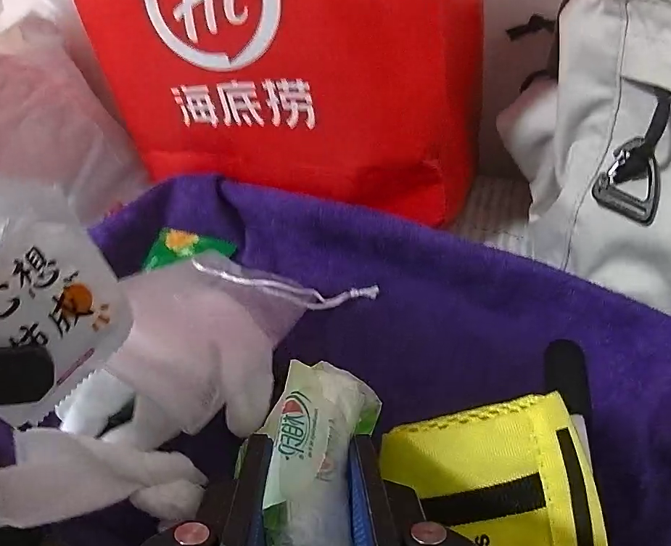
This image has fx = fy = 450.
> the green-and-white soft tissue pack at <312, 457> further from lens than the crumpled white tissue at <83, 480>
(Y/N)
N.
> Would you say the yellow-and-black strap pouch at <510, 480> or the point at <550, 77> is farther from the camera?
point at <550, 77>
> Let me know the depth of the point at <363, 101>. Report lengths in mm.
204
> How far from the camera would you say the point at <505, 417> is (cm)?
11.5
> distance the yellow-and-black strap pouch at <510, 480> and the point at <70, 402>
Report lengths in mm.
184
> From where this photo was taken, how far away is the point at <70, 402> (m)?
0.174
